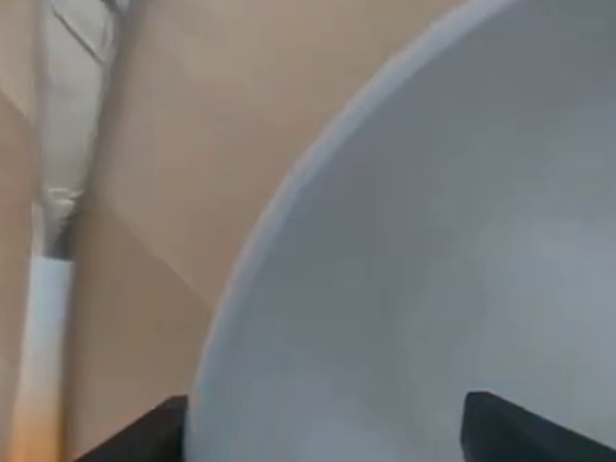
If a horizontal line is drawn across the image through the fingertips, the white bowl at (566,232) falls above it.
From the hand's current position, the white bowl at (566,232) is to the right.
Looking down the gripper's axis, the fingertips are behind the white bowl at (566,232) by 1.6 inches.
